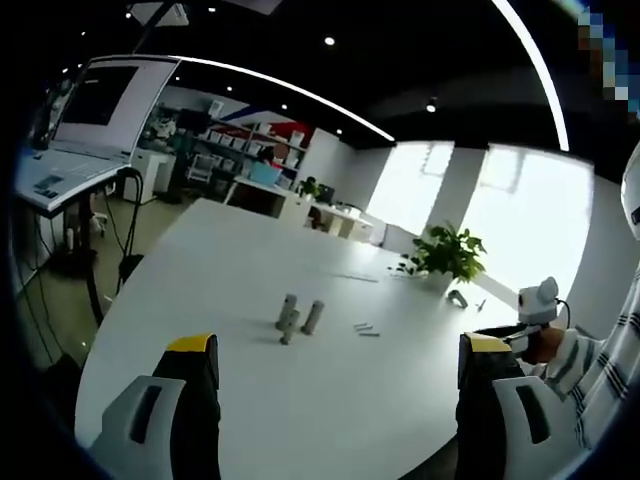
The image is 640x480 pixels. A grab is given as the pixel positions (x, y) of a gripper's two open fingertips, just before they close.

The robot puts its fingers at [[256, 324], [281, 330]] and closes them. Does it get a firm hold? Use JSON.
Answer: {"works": false, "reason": "misses"}

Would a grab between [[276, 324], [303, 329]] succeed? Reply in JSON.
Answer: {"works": true}

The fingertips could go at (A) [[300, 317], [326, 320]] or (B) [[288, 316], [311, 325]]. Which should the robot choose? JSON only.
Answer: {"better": "A", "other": "misses"}

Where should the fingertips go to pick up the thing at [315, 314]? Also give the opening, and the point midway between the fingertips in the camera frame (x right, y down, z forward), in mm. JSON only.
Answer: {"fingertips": [[302, 312], [323, 321]], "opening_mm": 40, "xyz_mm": [-37, 127, 350]}

